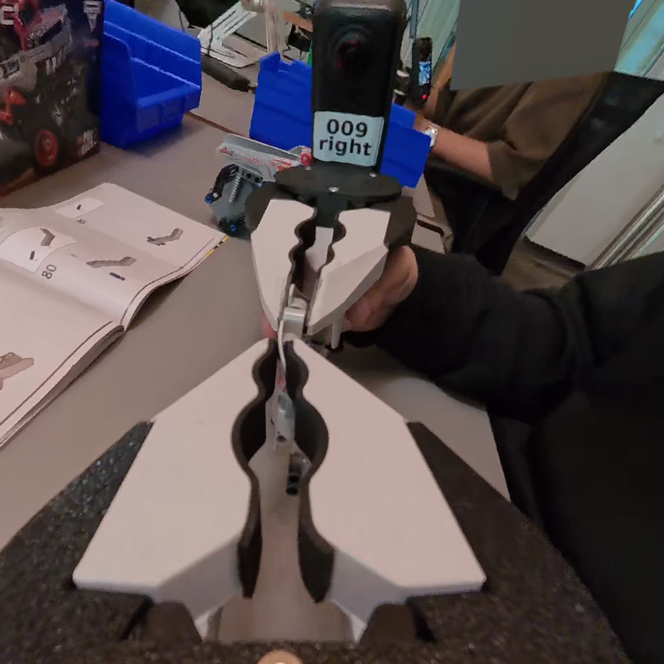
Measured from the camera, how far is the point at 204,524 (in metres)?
0.067

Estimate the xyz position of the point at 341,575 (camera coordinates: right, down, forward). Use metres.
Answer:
(0.002, 0.040, 0.065)

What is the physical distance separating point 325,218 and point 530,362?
0.739 feet

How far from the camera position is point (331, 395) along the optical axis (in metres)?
0.105

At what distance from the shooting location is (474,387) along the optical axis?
1.188 ft

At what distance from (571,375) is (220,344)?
0.302m

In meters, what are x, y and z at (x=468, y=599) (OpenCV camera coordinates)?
(0.020, 0.040, 0.061)

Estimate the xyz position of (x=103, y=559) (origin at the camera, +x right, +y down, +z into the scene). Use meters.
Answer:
(-0.036, 0.036, 0.059)

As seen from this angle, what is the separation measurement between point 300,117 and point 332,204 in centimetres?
51.7

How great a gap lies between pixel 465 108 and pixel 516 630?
138.2 cm

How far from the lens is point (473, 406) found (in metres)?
0.363

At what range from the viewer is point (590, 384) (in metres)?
0.352

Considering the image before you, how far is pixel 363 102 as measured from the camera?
0.256 meters

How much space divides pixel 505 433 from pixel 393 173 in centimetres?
51.0

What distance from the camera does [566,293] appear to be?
41.8 centimetres

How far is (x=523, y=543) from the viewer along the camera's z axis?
0.070 m

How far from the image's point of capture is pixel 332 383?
0.110 m
